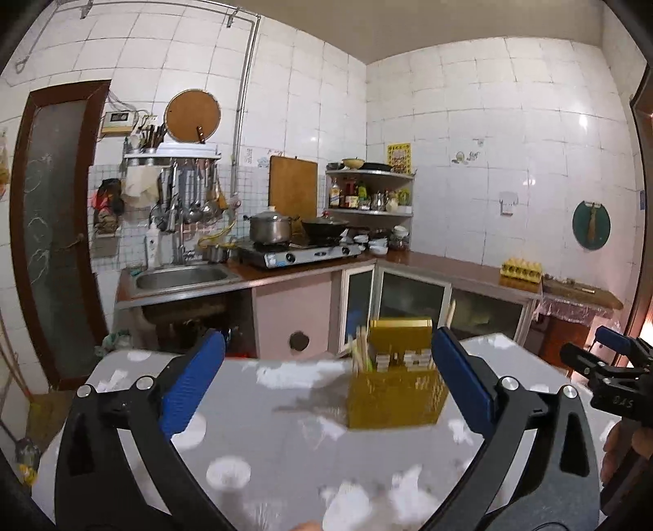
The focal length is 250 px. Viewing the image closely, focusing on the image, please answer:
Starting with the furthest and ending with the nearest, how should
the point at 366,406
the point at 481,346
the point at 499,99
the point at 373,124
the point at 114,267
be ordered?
the point at 373,124 → the point at 499,99 → the point at 114,267 → the point at 481,346 → the point at 366,406

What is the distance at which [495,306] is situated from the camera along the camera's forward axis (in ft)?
3.818

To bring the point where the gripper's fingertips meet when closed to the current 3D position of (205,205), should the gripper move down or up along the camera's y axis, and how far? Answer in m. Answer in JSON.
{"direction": "up", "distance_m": 0.360}

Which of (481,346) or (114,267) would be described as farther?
(114,267)

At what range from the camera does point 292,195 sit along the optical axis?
181.5 centimetres

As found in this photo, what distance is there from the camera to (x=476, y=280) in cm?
121.8

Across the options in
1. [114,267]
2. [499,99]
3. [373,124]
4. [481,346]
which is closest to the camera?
[481,346]

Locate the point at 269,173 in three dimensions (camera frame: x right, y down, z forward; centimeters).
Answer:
(-39.6, -61.0, 167.1)

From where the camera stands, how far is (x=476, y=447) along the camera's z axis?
26.0 centimetres

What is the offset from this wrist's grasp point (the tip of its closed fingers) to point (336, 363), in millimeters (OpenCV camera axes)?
(21, 186, 382)

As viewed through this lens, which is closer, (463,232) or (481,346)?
(481,346)

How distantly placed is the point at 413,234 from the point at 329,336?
1.132m

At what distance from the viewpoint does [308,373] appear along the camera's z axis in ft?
1.535

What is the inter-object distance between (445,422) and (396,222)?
1.987 m

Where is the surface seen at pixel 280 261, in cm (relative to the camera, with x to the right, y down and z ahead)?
(-22.8, 0.4, 124.8)

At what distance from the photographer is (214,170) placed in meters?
1.353

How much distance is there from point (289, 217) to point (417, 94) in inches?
65.98

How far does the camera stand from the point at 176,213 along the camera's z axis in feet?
3.842

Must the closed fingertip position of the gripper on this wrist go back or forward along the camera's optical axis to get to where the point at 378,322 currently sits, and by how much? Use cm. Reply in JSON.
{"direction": "forward", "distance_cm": 25.2}

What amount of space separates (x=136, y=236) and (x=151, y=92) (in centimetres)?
87.4

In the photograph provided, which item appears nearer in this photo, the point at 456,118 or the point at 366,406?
the point at 366,406

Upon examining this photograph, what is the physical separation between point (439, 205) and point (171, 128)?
2.000 meters

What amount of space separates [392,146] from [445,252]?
3.497ft

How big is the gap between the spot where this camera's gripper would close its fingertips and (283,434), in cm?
30.2

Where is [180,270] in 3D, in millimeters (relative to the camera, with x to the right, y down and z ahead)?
(-768, 51, 1173)

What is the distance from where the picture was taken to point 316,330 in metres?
1.515

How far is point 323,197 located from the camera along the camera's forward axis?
6.729ft
